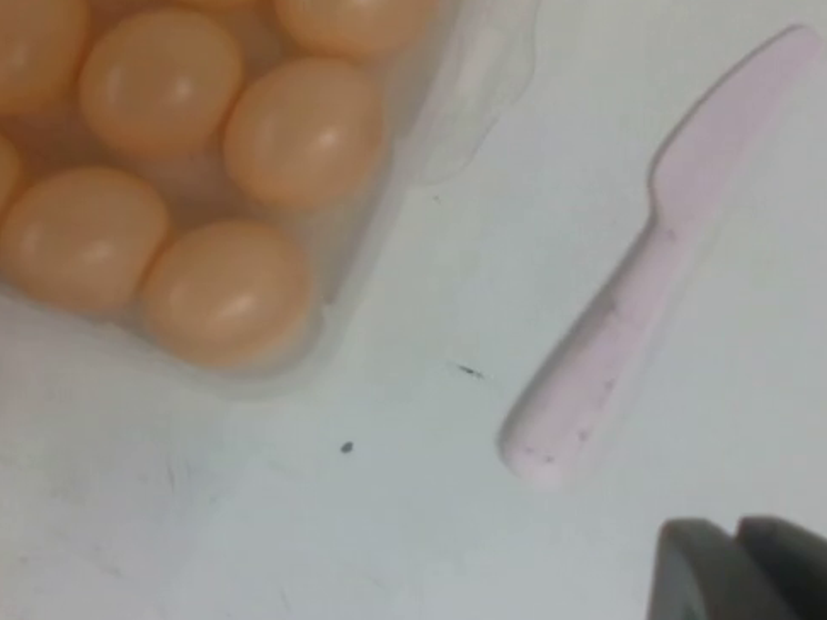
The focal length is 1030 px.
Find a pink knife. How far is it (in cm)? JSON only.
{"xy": [650, 259], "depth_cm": 33.7}
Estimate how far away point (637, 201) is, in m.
0.339
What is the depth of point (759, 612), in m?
0.093
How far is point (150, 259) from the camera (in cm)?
30.7
